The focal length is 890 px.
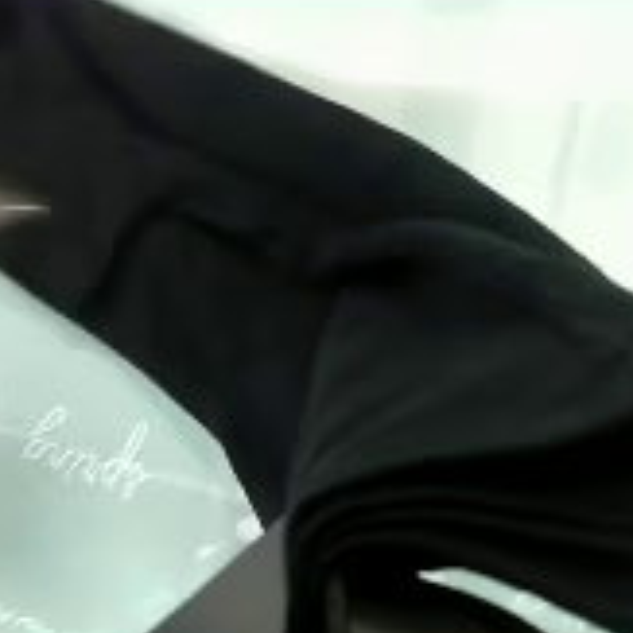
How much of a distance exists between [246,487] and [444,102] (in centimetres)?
22.0

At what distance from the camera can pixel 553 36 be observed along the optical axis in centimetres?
40.8

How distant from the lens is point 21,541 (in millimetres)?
547

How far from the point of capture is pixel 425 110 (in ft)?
1.430

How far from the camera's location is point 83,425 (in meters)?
0.533

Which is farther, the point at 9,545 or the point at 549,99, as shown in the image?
the point at 9,545

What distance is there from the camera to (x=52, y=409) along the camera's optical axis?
1.791 feet

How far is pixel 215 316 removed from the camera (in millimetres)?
482

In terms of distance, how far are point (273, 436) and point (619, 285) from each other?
0.185m

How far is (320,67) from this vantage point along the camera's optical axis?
0.465 m

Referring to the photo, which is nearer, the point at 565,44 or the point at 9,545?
the point at 565,44

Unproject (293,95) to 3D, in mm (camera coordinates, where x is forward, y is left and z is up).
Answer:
(473, 12, 116)

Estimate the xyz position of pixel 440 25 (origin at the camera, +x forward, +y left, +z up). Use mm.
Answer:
(434, -59, 139)

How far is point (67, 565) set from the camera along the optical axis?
1.737 feet

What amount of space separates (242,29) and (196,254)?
0.408 feet

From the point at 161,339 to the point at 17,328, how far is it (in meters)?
0.122

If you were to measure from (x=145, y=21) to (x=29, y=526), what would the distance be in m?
0.313

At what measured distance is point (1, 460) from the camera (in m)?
0.562

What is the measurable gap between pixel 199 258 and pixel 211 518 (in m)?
0.144

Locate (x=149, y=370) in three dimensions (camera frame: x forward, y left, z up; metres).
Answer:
(0.507, 0.096, -0.031)
